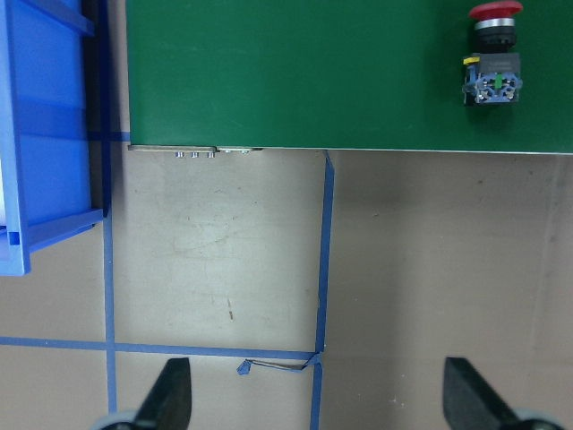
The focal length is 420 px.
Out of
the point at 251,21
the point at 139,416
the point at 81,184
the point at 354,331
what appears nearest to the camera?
the point at 139,416

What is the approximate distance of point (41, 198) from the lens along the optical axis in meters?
0.36

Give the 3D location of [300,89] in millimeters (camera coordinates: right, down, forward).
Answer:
(10, -111, 361)

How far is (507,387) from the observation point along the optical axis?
475 mm

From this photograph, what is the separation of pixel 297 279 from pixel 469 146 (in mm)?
220

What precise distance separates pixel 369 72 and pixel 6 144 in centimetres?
29.2

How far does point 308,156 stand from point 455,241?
18.4 centimetres

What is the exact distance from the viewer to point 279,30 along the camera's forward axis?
1.166ft

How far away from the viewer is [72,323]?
1.553ft

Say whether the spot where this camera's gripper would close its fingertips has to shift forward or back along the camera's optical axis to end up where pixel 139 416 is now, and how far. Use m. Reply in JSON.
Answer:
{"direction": "back", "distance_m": 0.049}

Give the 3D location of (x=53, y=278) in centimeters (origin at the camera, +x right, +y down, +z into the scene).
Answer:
(-26.4, 6.9, 46.6)

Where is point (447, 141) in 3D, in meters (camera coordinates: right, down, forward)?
(0.139, -0.066, 0.365)

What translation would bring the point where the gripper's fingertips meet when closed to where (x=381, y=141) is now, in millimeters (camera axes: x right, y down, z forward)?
(69, -123, 206)

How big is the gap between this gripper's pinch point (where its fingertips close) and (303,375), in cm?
34.1

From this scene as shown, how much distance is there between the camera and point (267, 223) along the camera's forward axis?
452mm

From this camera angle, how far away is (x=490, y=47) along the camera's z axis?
33.9 cm

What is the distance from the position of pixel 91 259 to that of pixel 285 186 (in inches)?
9.05

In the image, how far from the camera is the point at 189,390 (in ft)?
0.47

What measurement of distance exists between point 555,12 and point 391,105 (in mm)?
157

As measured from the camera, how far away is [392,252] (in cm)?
45.4

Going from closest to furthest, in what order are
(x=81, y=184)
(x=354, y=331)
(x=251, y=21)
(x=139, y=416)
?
(x=139, y=416)
(x=251, y=21)
(x=81, y=184)
(x=354, y=331)

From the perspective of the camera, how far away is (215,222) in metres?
0.45

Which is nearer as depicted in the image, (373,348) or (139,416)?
(139,416)

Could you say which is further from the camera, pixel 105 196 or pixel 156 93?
pixel 105 196

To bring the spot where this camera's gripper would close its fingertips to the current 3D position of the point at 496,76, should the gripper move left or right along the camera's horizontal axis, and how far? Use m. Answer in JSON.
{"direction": "right", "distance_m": 0.155}

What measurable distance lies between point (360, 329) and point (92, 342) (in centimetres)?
30.6

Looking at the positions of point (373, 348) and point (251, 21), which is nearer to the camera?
point (251, 21)
